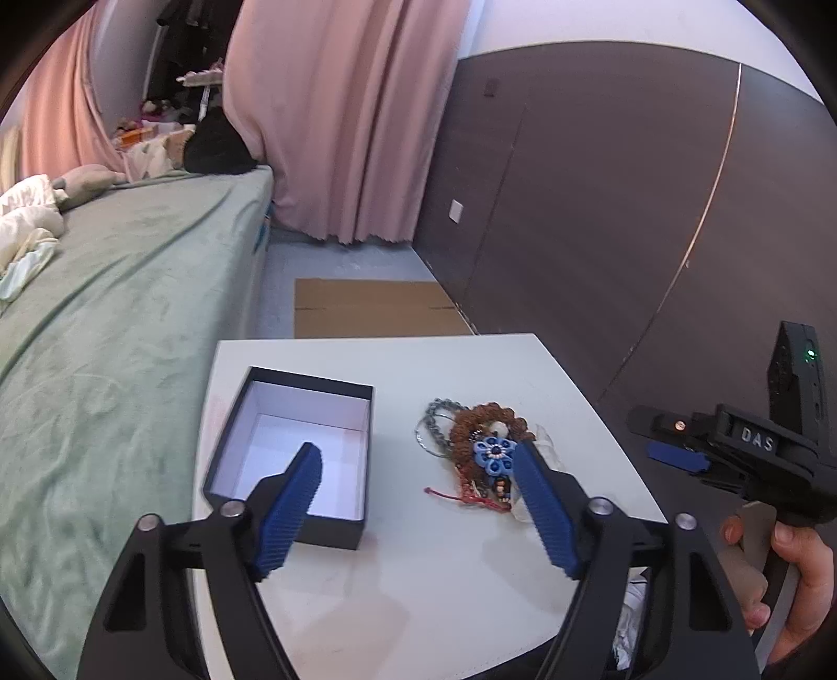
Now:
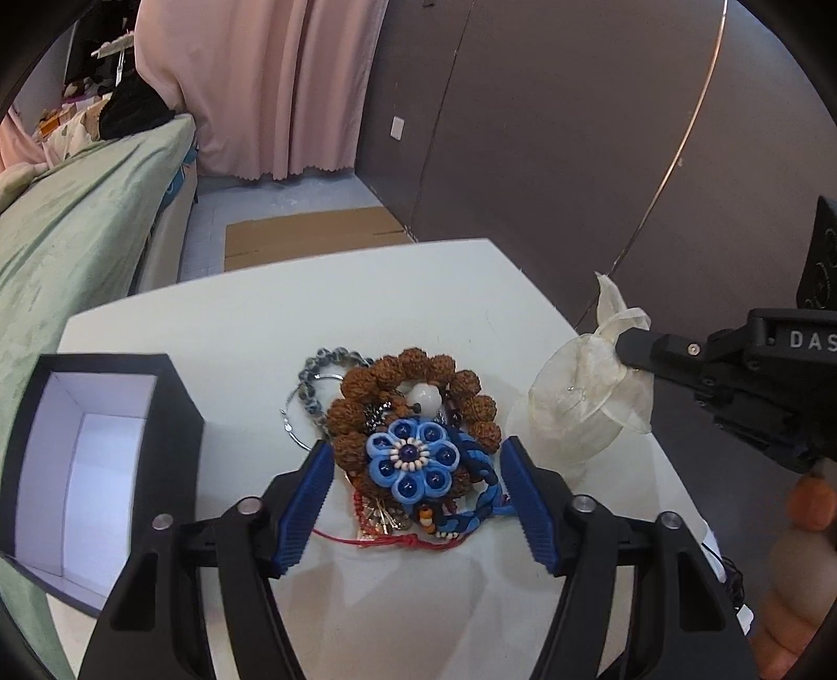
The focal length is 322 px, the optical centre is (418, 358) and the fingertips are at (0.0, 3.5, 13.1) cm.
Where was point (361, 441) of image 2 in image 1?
[470, 444]
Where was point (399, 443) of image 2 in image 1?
[490, 446]
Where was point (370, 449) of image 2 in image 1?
[475, 448]
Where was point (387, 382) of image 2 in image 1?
[481, 419]
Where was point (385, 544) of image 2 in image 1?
[474, 503]
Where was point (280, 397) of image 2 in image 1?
[411, 424]
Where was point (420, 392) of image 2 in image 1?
[497, 425]
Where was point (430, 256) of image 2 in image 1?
[491, 345]
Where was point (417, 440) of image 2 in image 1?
[499, 445]
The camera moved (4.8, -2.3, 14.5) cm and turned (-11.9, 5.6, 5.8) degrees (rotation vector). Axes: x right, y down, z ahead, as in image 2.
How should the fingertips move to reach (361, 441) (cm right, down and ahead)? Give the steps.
Same point in image 1: (470, 444)
Lens distortion: small
Without the rotation = (470, 444) rotated by (11.9, -5.6, -5.8) degrees = (442, 371)
Shift in x = 442 − 361 = 81 px
Pixels from centre = 442 − 418 = 24 px
Depth = (focal length × move right − pixels from centre × move ahead) / shift = (322 × 4.8 − 24 × 14.5) / 81 = (1545.6 − 348) / 81 = 1197.6 / 81 = 14.8 cm
Right of the camera = (x − centre x) × depth / focal length = (361 − 418) × 14.8 / 322 = -2.6 cm
Down from the camera = (y − centre y) × depth / focal length = (441 − 358) × 14.8 / 322 = 3.8 cm
From the fingertips = (right, down, depth) − fingertips = (-2.6, 3.8, 14.8) − (0.0, 3.5, 13.1) = (-2.6, 0.3, 1.7) cm
If I closed now, would that point be between the fingertips? no
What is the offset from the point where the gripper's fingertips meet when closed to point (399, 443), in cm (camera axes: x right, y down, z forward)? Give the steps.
Same point in image 1: (490, 446)
Lens distortion: small
Without the rotation = (490, 446) rotated by (11.9, -5.6, -5.8) degrees = (461, 370)
Shift in y = 370 − 443 = -73 px
Pixels from centre = 370 − 358 = 12 px
Depth = (focal length × move down − pixels from centre × move ahead) / shift = (322 × (-2.3) − 12 × 14.5) / (-73) = (-740.6 − 174) / (-73) = -914.6 / (-73) = 12.5 cm
Right of the camera = (x − centre x) × depth / focal length = (399 − 418) × 12.5 / 322 = -0.7 cm
Down from the camera = (y − centre y) × depth / focal length = (443 − 358) × 12.5 / 322 = 3.3 cm
From the fingertips = (right, down, depth) − fingertips = (-0.7, 3.3, 12.5) − (0.0, 3.5, 13.1) = (-0.7, -0.2, -0.6) cm
If I closed now, would that point be between the fingertips? yes
